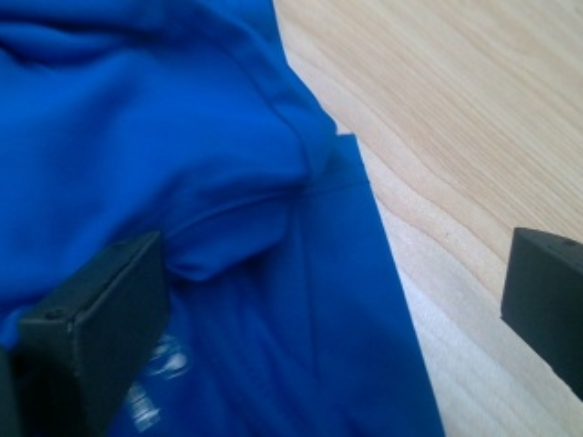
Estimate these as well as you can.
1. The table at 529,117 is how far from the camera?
179 millimetres.
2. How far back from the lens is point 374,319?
109 millimetres.
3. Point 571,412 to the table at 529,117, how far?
123 millimetres.
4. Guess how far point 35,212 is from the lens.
94 millimetres.
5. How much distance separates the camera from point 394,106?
168 millimetres.
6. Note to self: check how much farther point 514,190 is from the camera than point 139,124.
48 millimetres.
